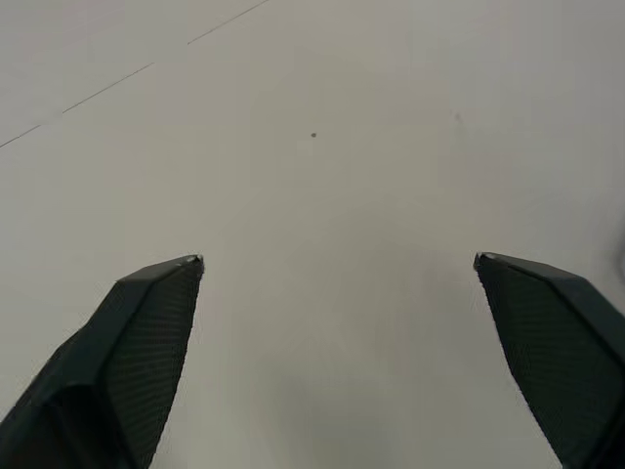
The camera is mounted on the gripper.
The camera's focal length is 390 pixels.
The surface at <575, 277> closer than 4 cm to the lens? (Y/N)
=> N
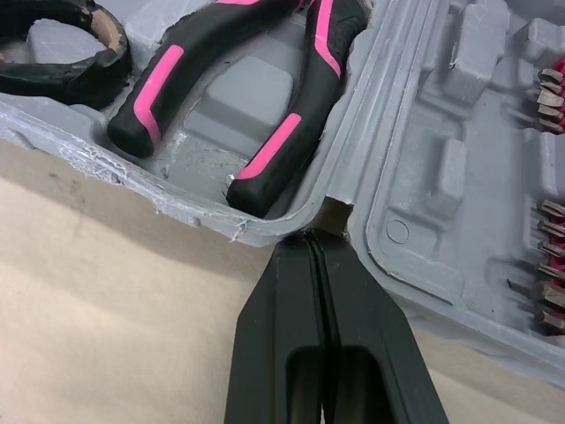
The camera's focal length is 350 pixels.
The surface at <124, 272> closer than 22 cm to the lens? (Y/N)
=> Y
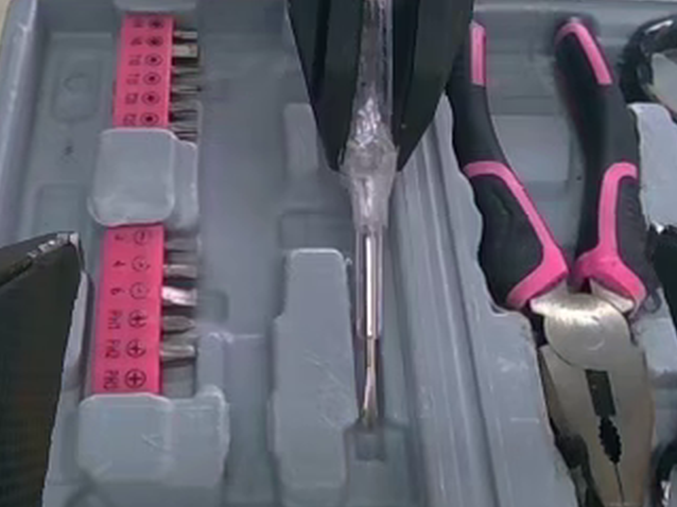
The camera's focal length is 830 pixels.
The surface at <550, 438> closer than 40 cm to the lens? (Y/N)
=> Y
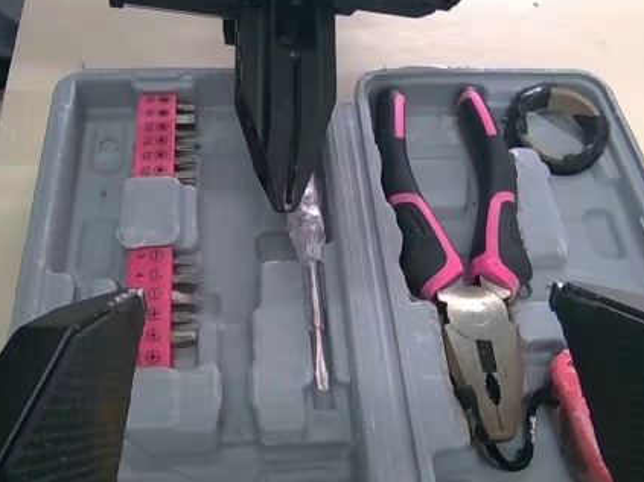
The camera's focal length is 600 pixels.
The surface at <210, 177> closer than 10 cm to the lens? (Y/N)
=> N
